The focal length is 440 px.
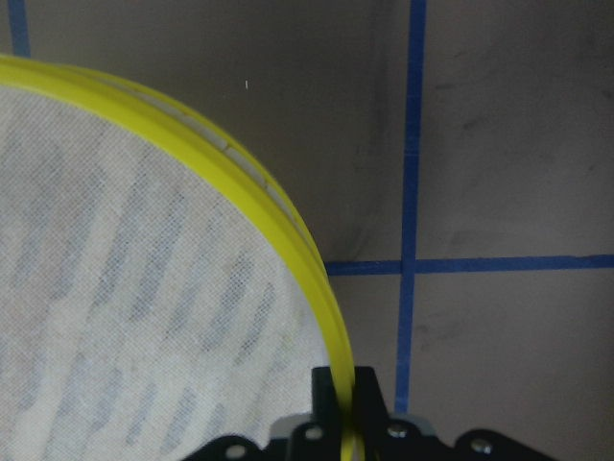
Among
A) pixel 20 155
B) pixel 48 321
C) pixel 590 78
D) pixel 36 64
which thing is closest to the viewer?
pixel 36 64

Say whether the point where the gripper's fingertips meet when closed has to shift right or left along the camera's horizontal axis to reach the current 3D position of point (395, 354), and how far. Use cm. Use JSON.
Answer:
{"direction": "right", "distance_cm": 5.0}

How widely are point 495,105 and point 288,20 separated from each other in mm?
144

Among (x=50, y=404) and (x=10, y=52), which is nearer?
(x=50, y=404)

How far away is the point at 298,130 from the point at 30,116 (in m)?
0.169

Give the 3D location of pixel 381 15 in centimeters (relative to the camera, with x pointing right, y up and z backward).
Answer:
(4.3, 13.1, -27.5)

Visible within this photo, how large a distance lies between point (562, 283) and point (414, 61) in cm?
19.0

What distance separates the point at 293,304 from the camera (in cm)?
17.0

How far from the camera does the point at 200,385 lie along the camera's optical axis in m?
0.181

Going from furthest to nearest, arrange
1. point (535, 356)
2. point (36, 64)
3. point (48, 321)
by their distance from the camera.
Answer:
point (535, 356), point (48, 321), point (36, 64)

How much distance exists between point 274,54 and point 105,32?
0.104 metres

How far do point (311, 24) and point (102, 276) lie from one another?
19.5 centimetres

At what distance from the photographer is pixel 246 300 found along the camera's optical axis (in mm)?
172

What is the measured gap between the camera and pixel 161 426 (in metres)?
0.185

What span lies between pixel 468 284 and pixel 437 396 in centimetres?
8.9

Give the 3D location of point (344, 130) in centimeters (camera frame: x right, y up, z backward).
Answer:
(2.1, 6.3, -28.9)

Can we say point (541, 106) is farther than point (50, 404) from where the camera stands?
Yes

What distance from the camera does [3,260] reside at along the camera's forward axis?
0.540 feet

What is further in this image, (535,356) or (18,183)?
(535,356)

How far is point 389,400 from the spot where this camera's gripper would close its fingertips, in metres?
0.191

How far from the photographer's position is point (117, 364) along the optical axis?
0.591 ft

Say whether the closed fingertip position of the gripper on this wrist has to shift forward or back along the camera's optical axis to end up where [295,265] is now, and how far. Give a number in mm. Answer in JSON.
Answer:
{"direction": "back", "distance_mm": 23}

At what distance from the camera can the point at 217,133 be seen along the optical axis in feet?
0.478

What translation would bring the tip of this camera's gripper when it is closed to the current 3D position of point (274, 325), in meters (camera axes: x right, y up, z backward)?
(-0.026, 0.022, -0.014)

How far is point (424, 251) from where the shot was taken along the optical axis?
30.9 centimetres

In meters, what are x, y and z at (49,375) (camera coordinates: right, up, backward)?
(-0.107, -0.060, -0.179)

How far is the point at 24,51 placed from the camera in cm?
26.9
